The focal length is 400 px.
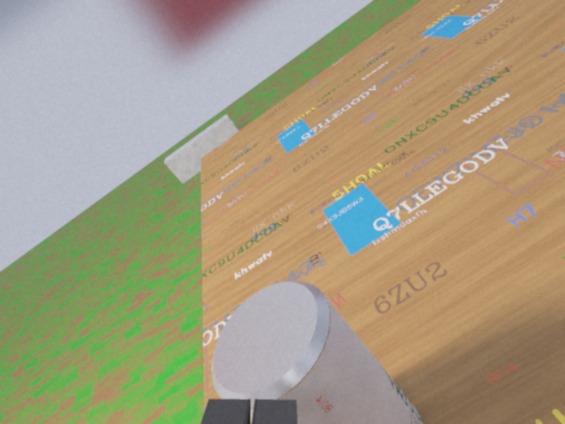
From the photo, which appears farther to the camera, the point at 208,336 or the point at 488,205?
the point at 208,336

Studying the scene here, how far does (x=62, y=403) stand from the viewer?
180.4 cm

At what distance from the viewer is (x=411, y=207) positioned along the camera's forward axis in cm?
38.2

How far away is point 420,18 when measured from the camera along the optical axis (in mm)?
772

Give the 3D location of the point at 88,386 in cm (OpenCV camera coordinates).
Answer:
(-87.0, 78.3, 178.2)

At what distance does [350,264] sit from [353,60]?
22.79 inches

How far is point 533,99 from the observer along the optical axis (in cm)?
39.8

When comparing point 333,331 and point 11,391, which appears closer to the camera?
point 333,331

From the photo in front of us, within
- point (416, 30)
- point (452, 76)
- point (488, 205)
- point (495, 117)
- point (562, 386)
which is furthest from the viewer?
point (416, 30)

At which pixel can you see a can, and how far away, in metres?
(305, 360), 0.161 metres

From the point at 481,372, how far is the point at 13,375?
2825 millimetres

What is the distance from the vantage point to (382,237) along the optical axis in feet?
1.228

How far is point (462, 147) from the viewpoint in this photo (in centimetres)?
40.7

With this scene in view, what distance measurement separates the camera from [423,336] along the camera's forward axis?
0.906ft

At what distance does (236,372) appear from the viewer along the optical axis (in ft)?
0.575

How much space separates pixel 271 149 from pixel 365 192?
0.977 feet

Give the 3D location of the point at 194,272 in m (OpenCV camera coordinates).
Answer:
(-0.444, 0.306, 2.007)

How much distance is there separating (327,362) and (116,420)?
5.402 ft
